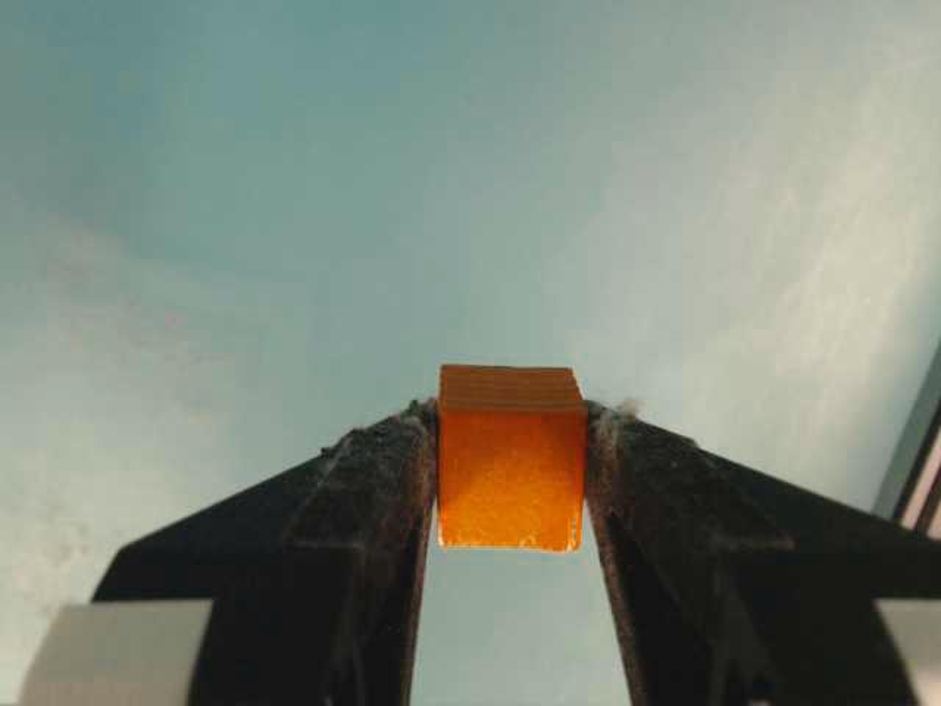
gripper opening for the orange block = 2.2 cm
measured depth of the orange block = 14.2 cm
